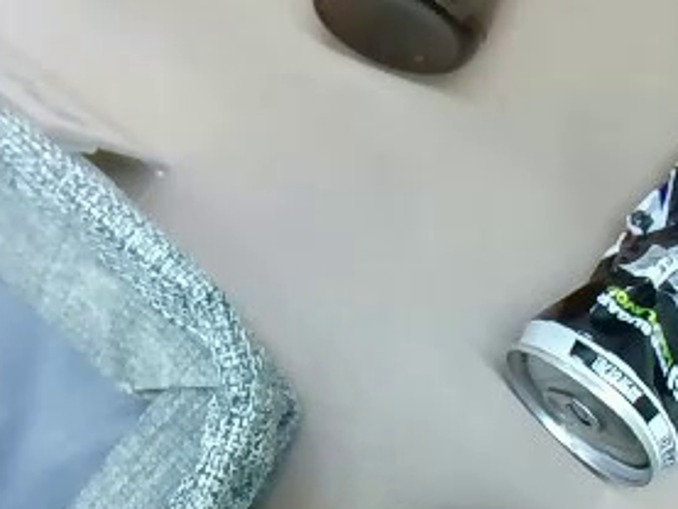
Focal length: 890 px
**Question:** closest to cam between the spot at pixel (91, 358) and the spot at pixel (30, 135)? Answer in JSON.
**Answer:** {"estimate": "spot at pixel (30, 135)"}

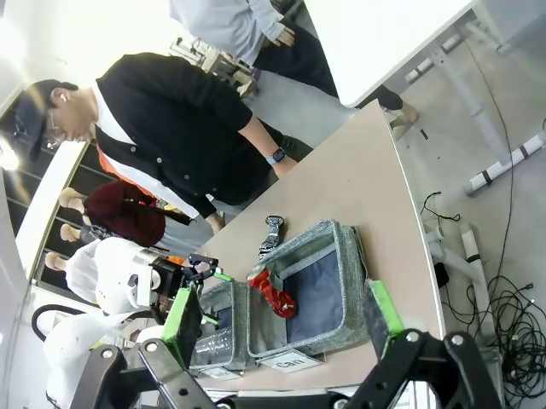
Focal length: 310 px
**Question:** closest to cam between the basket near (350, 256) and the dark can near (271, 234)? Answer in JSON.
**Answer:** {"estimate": "basket"}

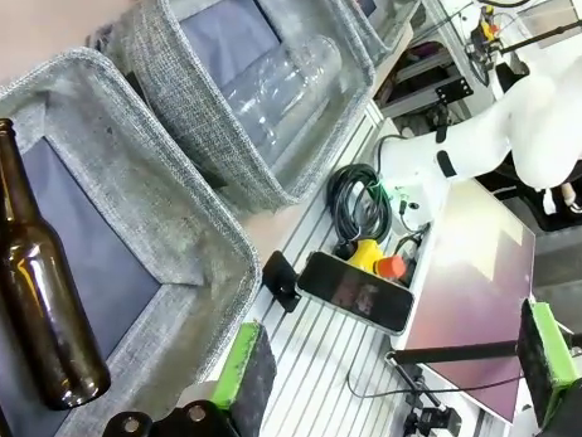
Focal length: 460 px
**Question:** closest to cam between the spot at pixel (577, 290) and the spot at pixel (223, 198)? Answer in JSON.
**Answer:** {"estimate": "spot at pixel (223, 198)"}

